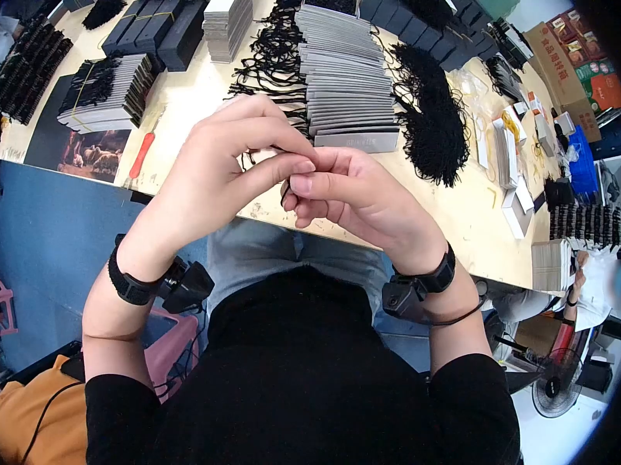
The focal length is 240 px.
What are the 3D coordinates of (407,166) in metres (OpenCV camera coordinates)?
(0.147, -0.098, 0.329)

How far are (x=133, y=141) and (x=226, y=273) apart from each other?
0.903 ft

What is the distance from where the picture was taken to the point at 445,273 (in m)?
0.219

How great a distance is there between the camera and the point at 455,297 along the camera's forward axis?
251mm

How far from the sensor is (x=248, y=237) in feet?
1.379

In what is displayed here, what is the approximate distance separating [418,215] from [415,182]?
179mm

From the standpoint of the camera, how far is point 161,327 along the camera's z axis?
83.6 cm

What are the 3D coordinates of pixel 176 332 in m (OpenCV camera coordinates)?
(-0.488, 0.378, 0.726)

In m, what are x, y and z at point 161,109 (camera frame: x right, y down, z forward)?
(-0.202, -0.172, 0.251)

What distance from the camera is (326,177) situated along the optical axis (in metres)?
0.162

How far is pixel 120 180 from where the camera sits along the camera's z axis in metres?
0.240

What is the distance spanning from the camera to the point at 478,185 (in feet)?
1.217

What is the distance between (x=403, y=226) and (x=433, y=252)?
2.23 inches

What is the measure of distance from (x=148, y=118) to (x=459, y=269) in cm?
45.7

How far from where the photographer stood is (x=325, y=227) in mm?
298

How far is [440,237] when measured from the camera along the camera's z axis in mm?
208

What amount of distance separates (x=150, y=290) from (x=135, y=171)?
0.177 meters
